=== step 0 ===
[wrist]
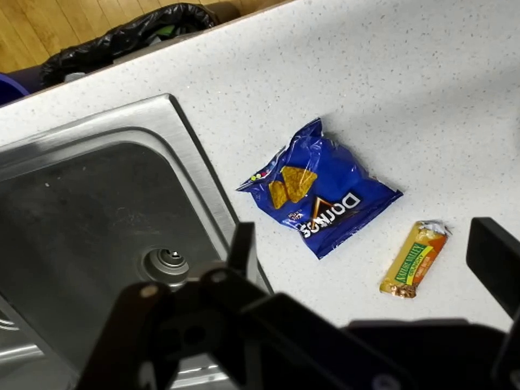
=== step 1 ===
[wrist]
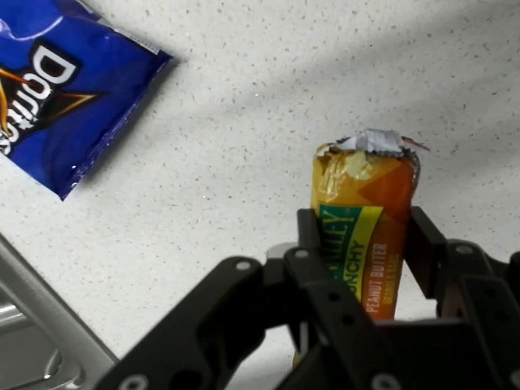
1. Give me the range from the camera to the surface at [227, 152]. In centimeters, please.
30.3 centimetres
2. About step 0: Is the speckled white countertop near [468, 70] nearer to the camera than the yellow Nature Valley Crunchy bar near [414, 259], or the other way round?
the speckled white countertop
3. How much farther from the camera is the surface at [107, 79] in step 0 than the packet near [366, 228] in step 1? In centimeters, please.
29.0 centimetres
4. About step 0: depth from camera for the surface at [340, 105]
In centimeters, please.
42.6 centimetres
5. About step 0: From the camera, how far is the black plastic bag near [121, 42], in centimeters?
83.1 centimetres
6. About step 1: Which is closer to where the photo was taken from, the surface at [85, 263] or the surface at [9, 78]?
the surface at [9, 78]
